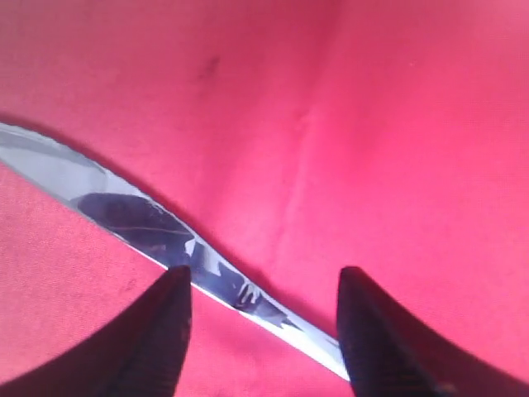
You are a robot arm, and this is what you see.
The knife seen at (79, 182) sits 7.2 cm from the gripper's fingertips.
The approach depth from the fingertips to the red cloth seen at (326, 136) is about 5.0 cm.
To reach the red cloth, the hand has to go right.
In the gripper frame, the vertical correction needed to align with the red cloth is 3.6 cm up.
